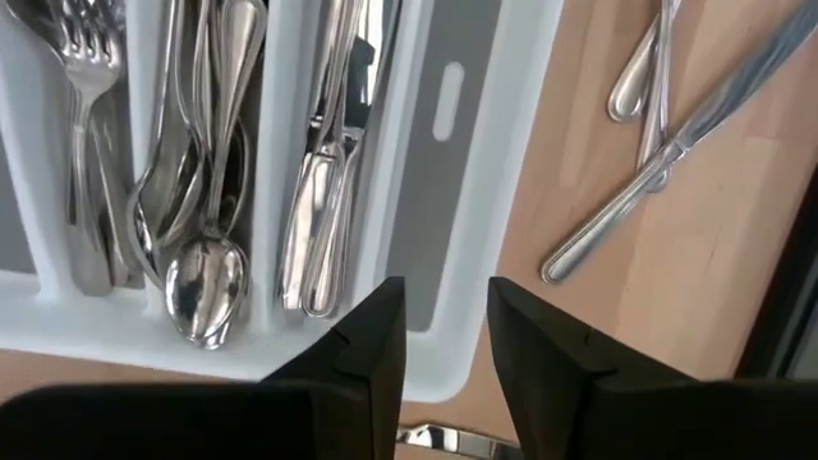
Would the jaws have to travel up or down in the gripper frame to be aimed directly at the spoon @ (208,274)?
down

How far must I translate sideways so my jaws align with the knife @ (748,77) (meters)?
right by 0.184 m

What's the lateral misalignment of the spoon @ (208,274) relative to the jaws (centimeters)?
left by 11.5 cm

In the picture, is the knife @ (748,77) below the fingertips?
nope

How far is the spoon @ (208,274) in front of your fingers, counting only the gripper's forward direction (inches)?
about 4.0 in

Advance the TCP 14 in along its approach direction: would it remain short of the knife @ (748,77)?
nope

